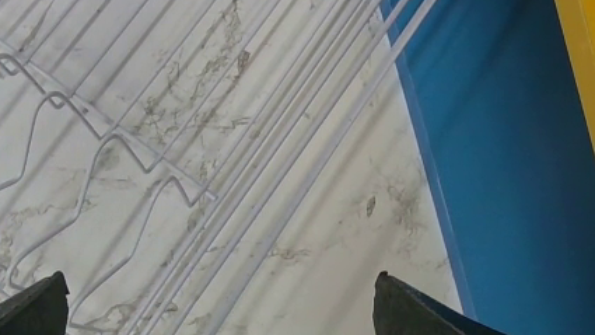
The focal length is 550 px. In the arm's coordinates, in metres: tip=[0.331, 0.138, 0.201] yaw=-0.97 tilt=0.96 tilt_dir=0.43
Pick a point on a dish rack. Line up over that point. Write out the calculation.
Dish rack: at (42, 74)
Spot straight below the gripper: (146, 272)
Offset right in the picture ≈ -0.062 m
Offset up in the picture ≈ 0.116 m
Picture right, in the arm's axes = (cos(yaw), sin(yaw)) = (cos(-0.97), sin(-0.97)) = (0.565, -0.825)
Picture up, in the arm's axes = (-sin(yaw), cos(yaw)) = (0.825, 0.565)
Move = offset right × picture right + offset up × picture up = -0.062 × (0.565, -0.825) + 0.116 × (0.825, 0.565) = (0.061, 0.117) m
Target = tip + move = (0.331, 0.138) + (0.061, 0.117) = (0.392, 0.255) m
Distance to move = √(0.061² + 0.117²) = 0.132 m
Lined up already (within 0.02 m)? 0.132 ≥ 0.02, so no
